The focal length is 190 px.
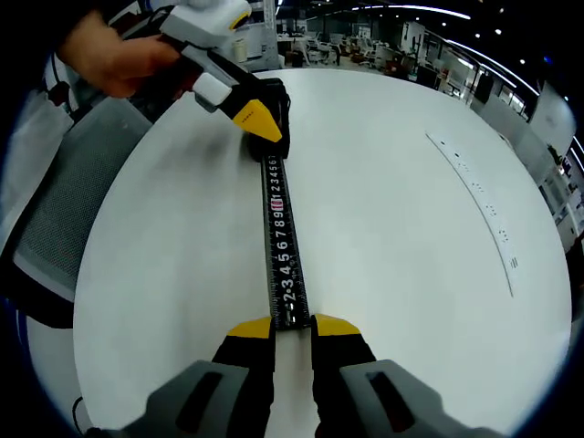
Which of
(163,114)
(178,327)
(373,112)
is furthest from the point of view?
(163,114)

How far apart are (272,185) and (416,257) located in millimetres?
149

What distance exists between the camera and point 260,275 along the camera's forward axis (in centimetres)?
14.7

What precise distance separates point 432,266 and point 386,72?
4809mm

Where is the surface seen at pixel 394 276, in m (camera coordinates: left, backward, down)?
(-0.082, -0.141, 0.042)

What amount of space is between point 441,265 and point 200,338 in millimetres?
218

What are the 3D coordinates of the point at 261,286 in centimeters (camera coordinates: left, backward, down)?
(2.6, -14.2, 4.7)

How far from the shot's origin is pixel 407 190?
0.625 feet

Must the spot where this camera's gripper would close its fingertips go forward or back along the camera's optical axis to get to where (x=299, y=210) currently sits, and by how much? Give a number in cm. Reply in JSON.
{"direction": "forward", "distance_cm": 5.2}

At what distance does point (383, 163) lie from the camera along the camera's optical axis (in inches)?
8.40

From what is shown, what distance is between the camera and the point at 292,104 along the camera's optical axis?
12.10 inches

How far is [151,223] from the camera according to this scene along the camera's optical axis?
6.93 inches

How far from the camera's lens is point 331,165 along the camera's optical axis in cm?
21.0

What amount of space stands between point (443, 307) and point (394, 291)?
5.6 centimetres

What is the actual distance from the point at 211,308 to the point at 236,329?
5.9cm

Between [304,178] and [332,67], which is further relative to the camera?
[332,67]

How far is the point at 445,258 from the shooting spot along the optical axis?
145 millimetres

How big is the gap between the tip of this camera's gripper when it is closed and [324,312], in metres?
0.02

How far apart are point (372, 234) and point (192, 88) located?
20.4 centimetres

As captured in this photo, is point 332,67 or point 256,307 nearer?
point 256,307

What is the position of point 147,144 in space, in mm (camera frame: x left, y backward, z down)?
(298, -280, -162)

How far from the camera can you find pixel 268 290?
13.3cm

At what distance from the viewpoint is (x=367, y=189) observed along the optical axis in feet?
0.63

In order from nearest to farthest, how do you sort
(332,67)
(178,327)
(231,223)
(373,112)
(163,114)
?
(178,327) → (231,223) → (373,112) → (163,114) → (332,67)

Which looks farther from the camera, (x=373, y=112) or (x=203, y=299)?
(x=373, y=112)

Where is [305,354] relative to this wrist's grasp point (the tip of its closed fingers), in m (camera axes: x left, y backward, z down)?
(-0.003, 0.012, 0.029)

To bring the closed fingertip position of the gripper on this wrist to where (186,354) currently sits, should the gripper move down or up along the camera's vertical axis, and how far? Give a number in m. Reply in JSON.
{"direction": "down", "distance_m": 0.040}
